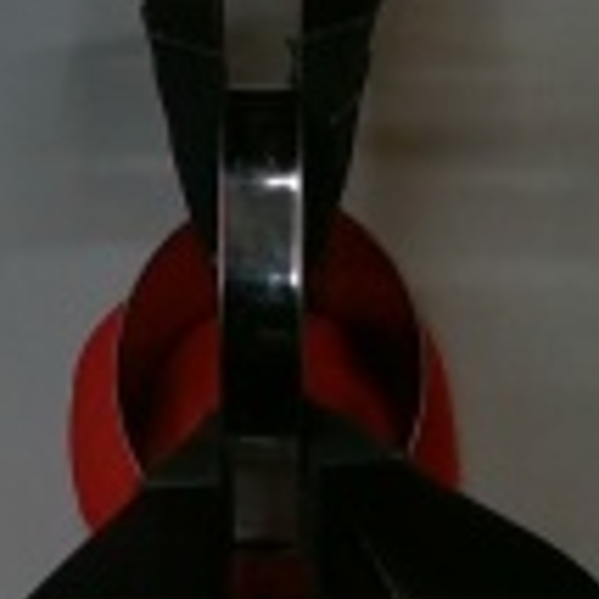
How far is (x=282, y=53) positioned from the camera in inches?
8.89

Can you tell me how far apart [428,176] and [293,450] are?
4.12 inches

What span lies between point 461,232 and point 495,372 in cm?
2.8

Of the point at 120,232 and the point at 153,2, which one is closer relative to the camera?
the point at 153,2

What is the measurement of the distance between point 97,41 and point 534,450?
0.13 m

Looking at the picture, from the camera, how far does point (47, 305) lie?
0.19 m

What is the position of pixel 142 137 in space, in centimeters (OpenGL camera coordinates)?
(-3.9, 3.0, -21.4)

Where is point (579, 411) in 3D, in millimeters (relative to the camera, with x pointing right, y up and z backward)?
(59, -18, -190)

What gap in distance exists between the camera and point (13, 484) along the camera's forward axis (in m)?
0.18

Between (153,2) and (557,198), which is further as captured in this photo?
(557,198)

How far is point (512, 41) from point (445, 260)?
0.182 feet

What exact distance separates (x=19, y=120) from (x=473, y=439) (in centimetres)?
12.2

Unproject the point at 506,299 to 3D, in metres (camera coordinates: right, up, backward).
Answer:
(0.046, 0.000, -0.199)

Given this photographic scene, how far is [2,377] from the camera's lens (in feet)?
0.61

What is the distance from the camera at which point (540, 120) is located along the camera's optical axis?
8.68 inches

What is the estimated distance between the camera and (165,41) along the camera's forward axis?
162 millimetres

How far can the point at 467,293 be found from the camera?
200 mm

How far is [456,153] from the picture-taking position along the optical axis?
0.705 ft

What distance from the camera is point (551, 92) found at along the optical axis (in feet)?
0.73

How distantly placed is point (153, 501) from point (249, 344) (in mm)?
20
